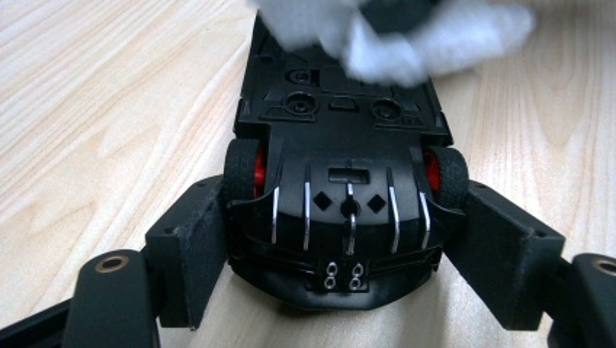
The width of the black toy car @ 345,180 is 6cm.
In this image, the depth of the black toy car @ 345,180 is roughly 8cm.
